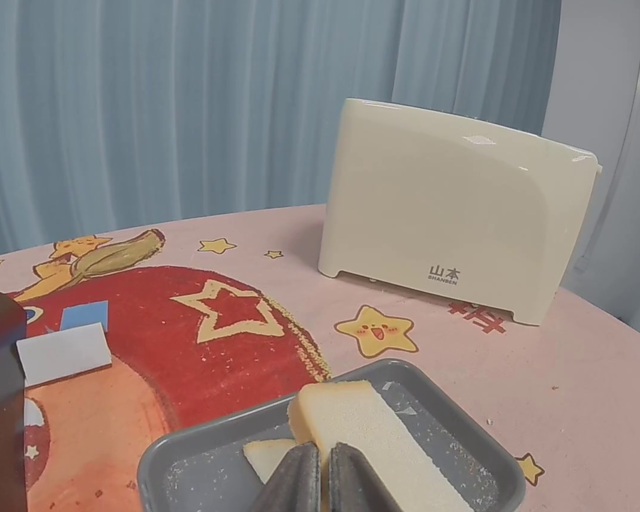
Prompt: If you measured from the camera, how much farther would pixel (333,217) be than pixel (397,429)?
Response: Seen from the camera, pixel (333,217) lies further off than pixel (397,429) by about 18.5 cm.

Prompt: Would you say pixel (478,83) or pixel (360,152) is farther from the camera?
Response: Of pixel (478,83) and pixel (360,152), the more remote from the camera is pixel (478,83).

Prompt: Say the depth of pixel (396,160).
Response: From the lens, pixel (396,160) is about 23.9 cm away.

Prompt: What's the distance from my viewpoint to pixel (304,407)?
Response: Pixel (304,407) sits 8.5 cm from the camera.

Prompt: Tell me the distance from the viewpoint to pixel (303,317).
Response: From the viewpoint of this photo, pixel (303,317) is 23.6 cm away.

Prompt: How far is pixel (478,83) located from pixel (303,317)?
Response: The 3D distance between pixel (478,83) and pixel (303,317) comes to 166.8 cm.

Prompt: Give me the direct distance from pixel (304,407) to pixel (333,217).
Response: The distance separating pixel (304,407) and pixel (333,217) is roughly 20.6 cm.

